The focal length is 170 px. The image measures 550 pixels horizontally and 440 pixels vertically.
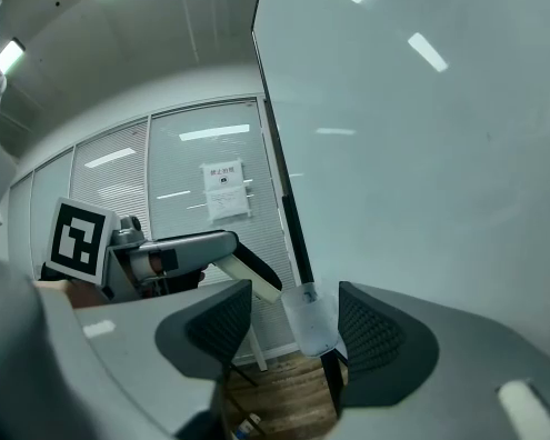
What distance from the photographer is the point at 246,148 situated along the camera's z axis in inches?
52.01

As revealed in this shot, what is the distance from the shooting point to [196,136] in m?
1.27

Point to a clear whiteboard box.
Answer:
(311,322)

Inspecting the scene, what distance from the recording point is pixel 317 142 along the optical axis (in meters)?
0.19

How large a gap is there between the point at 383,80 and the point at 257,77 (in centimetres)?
187.4

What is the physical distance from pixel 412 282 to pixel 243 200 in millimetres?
1248

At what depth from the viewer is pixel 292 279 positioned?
4.273 feet

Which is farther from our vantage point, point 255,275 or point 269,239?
point 269,239

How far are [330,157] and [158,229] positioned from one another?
1430mm

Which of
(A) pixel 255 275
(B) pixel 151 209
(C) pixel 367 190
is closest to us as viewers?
(C) pixel 367 190

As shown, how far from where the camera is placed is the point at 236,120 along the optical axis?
132.5 centimetres

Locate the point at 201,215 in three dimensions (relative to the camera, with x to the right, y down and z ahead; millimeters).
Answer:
(-560, -32, 1251)

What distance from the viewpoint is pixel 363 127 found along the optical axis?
0.12 meters

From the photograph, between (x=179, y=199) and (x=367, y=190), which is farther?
(x=179, y=199)

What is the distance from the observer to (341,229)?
0.19 m

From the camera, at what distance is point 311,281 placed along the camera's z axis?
30.1 cm

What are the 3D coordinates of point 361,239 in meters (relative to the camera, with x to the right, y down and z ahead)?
(0.088, 0.021, 0.157)

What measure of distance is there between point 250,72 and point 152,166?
4.280 ft
